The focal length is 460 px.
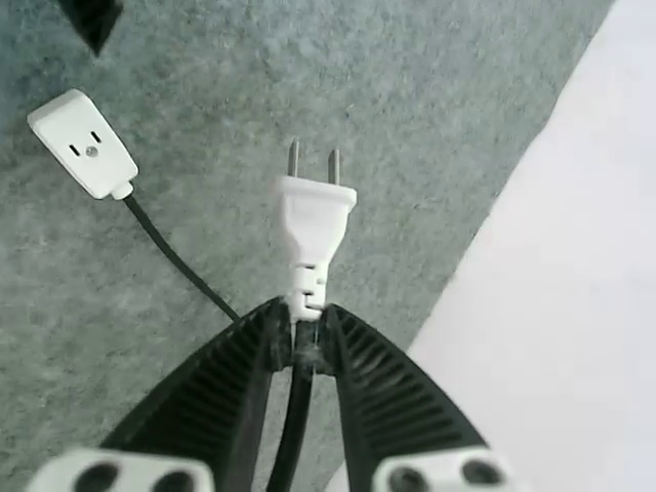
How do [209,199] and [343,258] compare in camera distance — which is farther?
[343,258]

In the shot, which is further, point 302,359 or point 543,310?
point 543,310

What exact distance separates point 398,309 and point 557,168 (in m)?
0.207

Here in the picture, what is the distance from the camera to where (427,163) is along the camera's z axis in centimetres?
40.3

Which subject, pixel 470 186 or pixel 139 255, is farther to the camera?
pixel 470 186

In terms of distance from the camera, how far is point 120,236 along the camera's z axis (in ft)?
0.910

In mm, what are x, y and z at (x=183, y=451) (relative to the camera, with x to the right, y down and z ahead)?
(-26, 35, 79)

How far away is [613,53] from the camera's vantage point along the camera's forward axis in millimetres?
449

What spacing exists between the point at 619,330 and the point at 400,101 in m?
0.258

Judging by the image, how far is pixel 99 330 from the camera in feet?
0.963

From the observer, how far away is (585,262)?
1.352 ft

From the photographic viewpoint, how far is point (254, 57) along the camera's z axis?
28.1 cm

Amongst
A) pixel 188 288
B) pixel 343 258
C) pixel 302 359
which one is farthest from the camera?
pixel 343 258

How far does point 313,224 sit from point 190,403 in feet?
0.164

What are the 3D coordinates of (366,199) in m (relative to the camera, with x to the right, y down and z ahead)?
(0.023, -0.039, 0.379)

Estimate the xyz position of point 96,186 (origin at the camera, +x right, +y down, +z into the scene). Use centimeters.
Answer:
(-12.6, -3.1, 24.2)

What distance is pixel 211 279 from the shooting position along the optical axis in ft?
1.068

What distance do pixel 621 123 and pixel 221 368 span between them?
0.455m

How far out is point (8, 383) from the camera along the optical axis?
27.4 centimetres

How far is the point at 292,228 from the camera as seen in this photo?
0.115 meters

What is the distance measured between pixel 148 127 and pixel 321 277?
192mm

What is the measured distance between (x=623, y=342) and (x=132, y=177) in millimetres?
385

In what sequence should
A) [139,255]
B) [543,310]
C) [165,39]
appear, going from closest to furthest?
[165,39], [139,255], [543,310]
